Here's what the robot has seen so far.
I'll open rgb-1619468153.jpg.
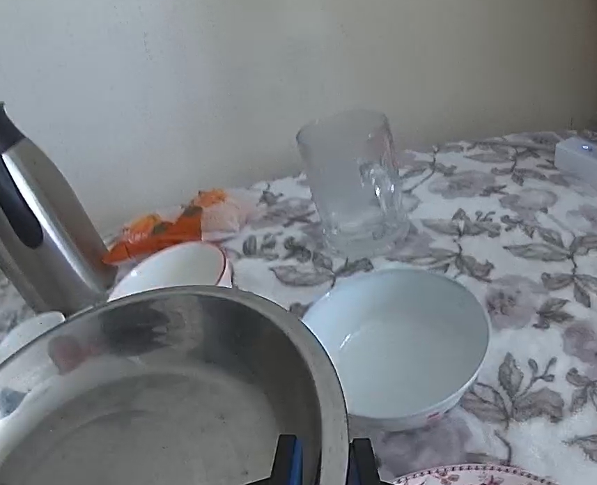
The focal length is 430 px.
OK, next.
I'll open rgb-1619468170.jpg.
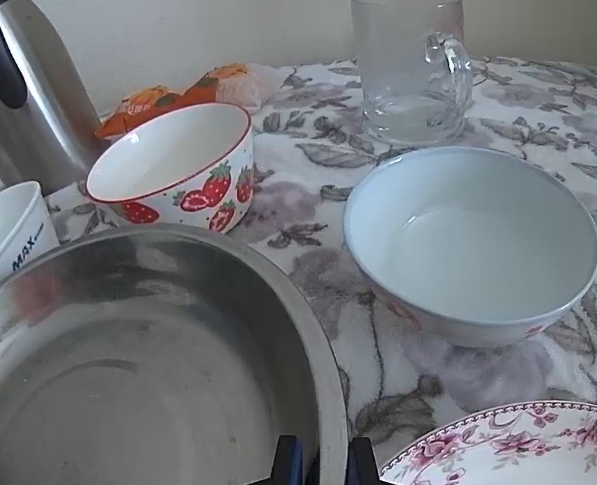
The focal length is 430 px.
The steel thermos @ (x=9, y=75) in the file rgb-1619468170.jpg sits 11 inches from the camera.
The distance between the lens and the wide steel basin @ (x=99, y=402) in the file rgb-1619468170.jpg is 7 inches.
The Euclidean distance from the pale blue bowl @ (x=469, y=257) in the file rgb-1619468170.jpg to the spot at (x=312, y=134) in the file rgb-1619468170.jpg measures 8 inches.
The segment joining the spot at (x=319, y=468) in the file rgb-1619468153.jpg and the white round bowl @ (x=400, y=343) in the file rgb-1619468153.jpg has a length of 7 inches.
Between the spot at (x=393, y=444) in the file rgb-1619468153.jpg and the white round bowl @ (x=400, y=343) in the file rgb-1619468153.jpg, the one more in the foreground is the spot at (x=393, y=444) in the file rgb-1619468153.jpg.
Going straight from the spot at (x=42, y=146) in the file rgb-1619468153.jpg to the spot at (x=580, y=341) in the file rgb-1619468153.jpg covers 29 inches.
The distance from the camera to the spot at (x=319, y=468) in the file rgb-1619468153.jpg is 4 inches.
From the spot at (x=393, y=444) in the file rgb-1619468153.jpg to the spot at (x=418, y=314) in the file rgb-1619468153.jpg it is 3 inches.
